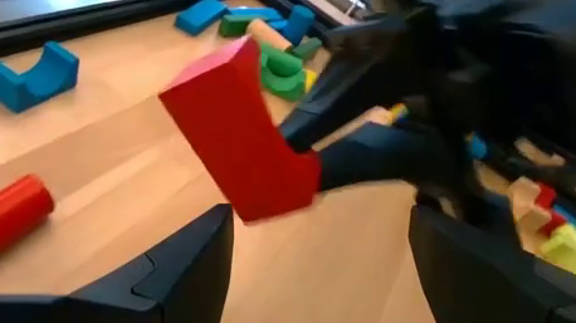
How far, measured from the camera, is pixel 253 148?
0.137 m

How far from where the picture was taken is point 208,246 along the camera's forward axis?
78 millimetres

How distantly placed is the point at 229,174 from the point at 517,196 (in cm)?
50.6

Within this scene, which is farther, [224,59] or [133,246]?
[133,246]

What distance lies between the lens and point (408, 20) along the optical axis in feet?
0.506

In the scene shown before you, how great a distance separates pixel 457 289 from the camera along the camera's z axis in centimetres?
8.3

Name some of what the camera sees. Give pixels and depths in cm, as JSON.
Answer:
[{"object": "blue notched block", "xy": [33, 76], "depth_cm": 31.5}]

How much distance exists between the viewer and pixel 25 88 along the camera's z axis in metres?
0.295

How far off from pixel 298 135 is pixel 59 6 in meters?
2.100

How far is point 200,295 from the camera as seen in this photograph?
75 millimetres

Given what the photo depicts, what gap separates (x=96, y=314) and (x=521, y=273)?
2.52 inches

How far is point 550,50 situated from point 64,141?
309 millimetres

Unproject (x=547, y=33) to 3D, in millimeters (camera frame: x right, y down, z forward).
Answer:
(83, -41, 131)

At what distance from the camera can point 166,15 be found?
1.601ft

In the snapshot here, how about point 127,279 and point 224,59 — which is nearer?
point 127,279

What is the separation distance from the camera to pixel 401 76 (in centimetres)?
15.9

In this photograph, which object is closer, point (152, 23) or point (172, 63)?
point (172, 63)

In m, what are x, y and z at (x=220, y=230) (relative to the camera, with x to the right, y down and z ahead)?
(-0.014, 0.015, 0.087)
